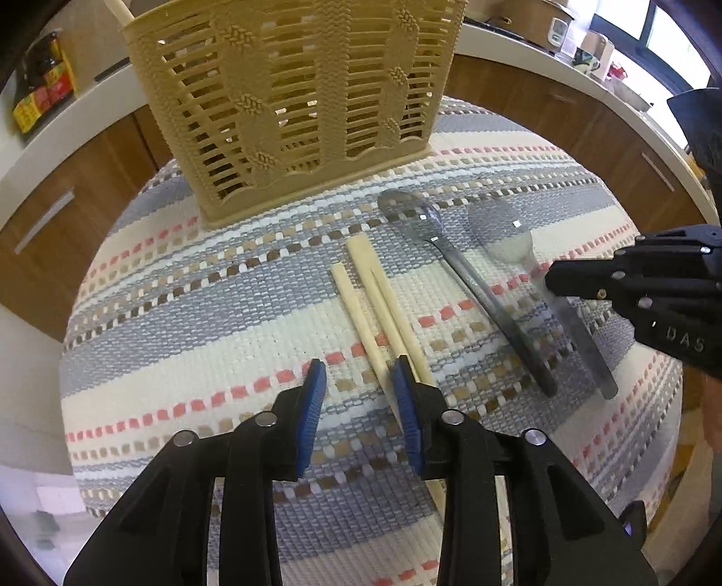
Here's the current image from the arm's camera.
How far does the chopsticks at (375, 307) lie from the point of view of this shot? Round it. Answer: approx. 14 cm
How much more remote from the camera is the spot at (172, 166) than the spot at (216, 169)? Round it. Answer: approx. 6 cm
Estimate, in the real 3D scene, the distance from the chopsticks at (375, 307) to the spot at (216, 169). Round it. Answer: approx. 12 cm
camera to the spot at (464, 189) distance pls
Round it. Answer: approx. 19 cm
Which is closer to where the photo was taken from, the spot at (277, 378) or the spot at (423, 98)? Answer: the spot at (277, 378)
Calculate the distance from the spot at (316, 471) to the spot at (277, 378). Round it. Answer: approx. 5 cm
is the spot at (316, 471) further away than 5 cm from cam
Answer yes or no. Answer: yes
